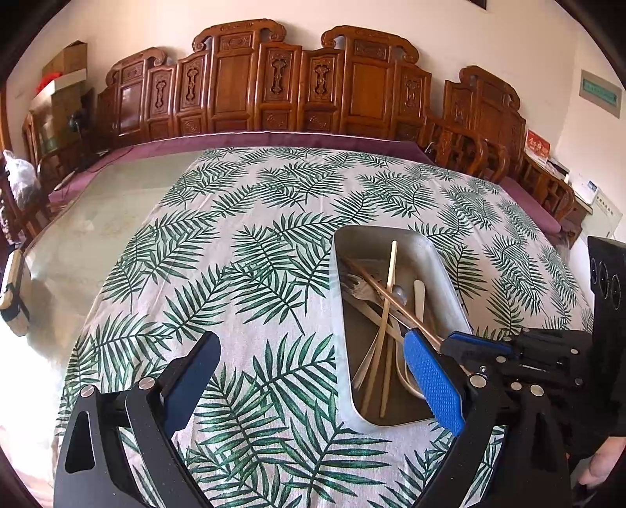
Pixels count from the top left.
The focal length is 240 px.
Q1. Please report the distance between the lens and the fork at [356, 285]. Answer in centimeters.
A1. 25.2 cm

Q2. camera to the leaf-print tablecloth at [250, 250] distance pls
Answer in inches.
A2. 12.0 in

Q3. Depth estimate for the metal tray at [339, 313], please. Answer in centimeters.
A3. 19.3 cm

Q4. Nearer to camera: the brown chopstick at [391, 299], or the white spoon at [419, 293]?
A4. the brown chopstick

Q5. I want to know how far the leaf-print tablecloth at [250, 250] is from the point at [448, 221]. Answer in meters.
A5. 0.358 m

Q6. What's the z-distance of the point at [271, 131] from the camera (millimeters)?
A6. 1052 mm

